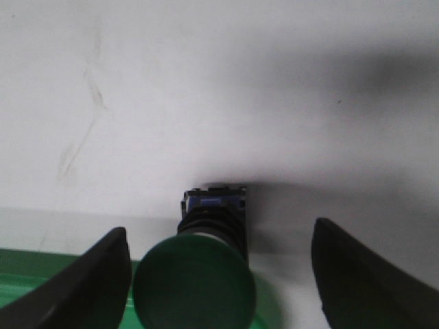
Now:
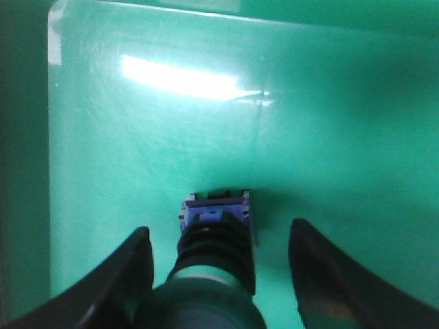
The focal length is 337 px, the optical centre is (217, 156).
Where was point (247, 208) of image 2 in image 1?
moved
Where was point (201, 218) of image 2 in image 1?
moved
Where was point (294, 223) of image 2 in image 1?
on the gripper
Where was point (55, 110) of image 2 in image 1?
out of view
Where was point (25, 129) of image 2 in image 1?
out of view
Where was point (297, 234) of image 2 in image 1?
on the gripper
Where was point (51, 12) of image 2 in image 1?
out of view
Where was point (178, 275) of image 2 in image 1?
on the gripper
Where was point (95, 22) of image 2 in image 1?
out of view
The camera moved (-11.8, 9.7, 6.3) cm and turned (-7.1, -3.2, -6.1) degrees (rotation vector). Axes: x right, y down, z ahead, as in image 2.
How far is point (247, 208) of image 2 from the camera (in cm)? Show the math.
In image 1: it moved, so can't triangulate
Depth by eye ≈ 14.4 cm
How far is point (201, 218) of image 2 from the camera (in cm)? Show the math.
In image 1: it moved, so can't triangulate
Depth by eye ≈ 13.3 cm
